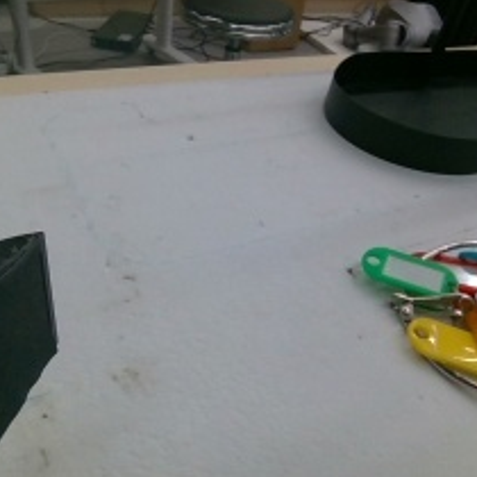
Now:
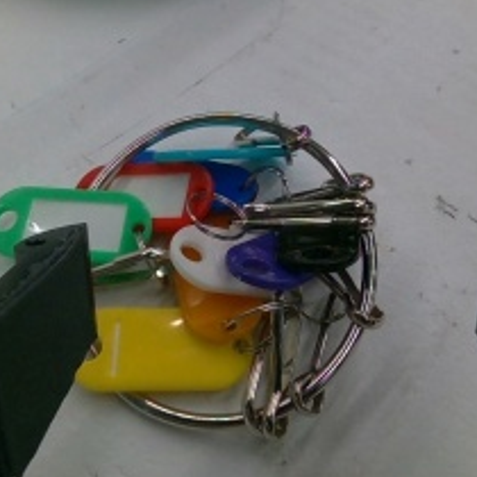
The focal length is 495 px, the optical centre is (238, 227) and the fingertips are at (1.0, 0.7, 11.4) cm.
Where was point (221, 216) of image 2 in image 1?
out of view
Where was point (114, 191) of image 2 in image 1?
[438, 264]
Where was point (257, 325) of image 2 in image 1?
out of view
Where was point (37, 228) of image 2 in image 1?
[390, 270]
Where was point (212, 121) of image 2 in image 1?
out of view
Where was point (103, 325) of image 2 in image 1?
[425, 325]
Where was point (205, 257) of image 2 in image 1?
out of view
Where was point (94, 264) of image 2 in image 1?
[423, 294]
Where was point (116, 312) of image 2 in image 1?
[432, 321]
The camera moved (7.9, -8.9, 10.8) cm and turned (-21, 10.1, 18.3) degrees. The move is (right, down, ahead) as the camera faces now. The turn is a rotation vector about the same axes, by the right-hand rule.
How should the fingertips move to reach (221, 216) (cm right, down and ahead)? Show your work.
Match in image 1: out of view, so can't triangulate
Estimated depth ≈ 14.1 cm
Right of the camera = (x − centre x) × depth ÷ focal length = (221 − 238) × 14.1 ÷ 495 = -0.5 cm
Down from the camera = (y − centre y) × depth ÷ focal length = (216 − 227) × 14.1 ÷ 495 = -0.3 cm
Offset = (right, down, depth) − fingertips = (-0.5, -0.3, 14.1) − (1.0, 0.7, 11.4) = (-1.5, -1.0, 2.7) cm
If I closed now, would that point be between the fingertips? no
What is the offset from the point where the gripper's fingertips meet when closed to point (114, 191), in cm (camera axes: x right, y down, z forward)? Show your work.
Match in image 1: (438, 264)
Lens distortion: small
Corrected for the turn = (438, 264) rotated by (21, -10.1, -18.3) degrees = (324, 31)
Shift in x = 324 − 114 = 210 px
Pixels from centre = 324 − 238 = 86 px
Depth = (focal length × move right − pixels from centre × move ahead) ÷ shift = (495 × 7.9 − 86 × 10.8) ÷ 210 = (3910.5 − 928.8) ÷ 210 = 2981.7 ÷ 210 = 14.2 cm
Right of the camera = (x − centre x) × depth ÷ focal length = (114 − 238) × 14.2 ÷ 495 = -3.6 cm
Down from the camera = (y − centre y) × depth ÷ focal length = (191 − 227) × 14.2 ÷ 495 = -1.0 cm
Offset = (right, down, depth) − fingertips = (-3.6, -1.0, 14.2) − (1.0, 0.7, 11.4) = (-4.6, -1.7, 2.8) cm
If I closed now, would that point be between the fingertips? no
